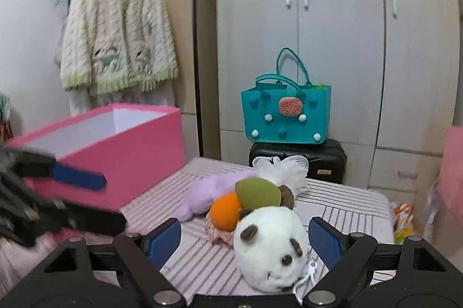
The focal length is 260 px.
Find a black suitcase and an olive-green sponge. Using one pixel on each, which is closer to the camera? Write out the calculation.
Black suitcase: at (326, 157), depth ≈ 88.6 cm
Olive-green sponge: at (254, 192), depth ≈ 27.1 cm
Compare the depths: 27.1 < 88.6
Closer to the camera: olive-green sponge
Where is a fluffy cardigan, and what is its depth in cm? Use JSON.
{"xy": [118, 43], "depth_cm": 93.9}
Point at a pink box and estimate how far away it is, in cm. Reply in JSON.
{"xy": [134, 143], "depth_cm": 36.1}
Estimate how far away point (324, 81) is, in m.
0.983
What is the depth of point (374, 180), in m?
1.068
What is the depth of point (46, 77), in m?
1.187
